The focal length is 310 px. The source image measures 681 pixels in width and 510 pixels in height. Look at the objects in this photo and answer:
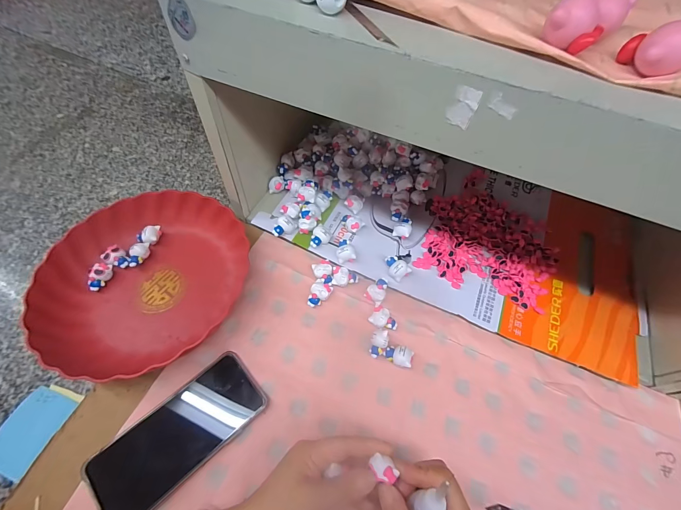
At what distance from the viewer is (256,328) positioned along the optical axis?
1.253 ft

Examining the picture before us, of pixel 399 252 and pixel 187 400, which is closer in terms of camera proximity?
pixel 187 400

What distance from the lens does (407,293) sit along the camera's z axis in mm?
407

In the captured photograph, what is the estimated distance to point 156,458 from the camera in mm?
298

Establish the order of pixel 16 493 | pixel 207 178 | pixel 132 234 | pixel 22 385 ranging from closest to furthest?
pixel 16 493, pixel 22 385, pixel 132 234, pixel 207 178

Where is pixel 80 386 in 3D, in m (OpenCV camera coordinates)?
(-0.287, 0.145, 0.341)

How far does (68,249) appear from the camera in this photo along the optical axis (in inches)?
15.32

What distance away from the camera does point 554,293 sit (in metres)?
0.418

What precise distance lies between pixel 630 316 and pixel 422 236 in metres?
0.285

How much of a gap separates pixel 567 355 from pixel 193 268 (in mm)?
486

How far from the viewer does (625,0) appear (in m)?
0.201

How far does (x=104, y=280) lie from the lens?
397 millimetres

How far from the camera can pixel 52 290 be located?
36.6 centimetres

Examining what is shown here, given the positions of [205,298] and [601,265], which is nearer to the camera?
[205,298]

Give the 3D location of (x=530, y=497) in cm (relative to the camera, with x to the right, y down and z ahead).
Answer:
(18.9, 24.3, 30.9)

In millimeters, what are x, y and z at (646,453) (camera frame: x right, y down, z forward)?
(335, 217, 338)

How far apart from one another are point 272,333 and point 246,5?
0.318 m

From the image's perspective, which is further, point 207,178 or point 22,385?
point 207,178

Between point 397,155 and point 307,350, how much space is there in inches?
12.56

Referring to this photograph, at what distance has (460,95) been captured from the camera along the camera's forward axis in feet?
0.652

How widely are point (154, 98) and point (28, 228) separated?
319 millimetres

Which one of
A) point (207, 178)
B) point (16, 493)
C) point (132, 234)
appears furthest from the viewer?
point (207, 178)

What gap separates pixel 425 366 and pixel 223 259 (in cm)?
29.5
